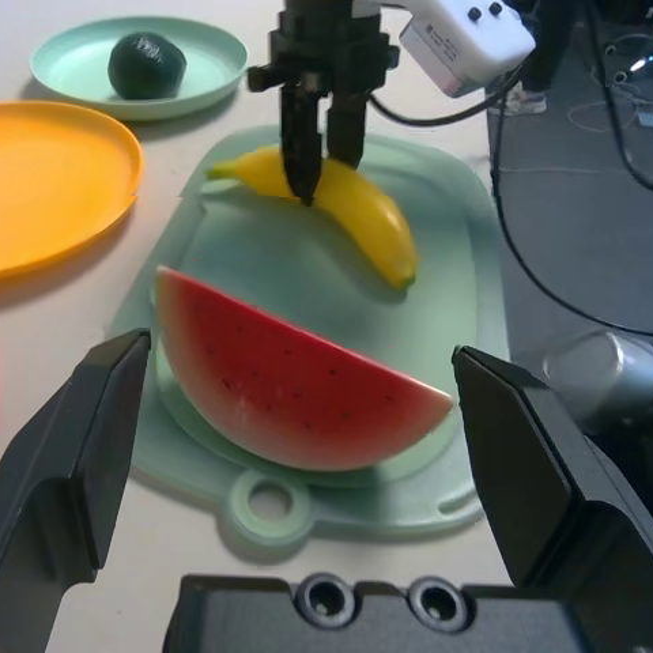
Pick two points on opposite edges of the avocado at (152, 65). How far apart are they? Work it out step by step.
Physical size ≈ 6.7 cm
Opposite edges: (108, 65), (185, 65)
Size in the image = 185 - 108 = 77 px
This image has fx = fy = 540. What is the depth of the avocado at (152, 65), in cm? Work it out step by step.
Distance = focal length × physical size / size in the image = 540 × 6.7 / 77 = 47.0 cm
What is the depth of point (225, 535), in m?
0.23
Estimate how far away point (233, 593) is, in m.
0.06
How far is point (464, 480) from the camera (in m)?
0.24
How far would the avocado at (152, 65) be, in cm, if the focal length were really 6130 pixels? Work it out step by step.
Distance = focal length × physical size / size in the image = 6130 × 6.7 / 77 = 533.4 cm
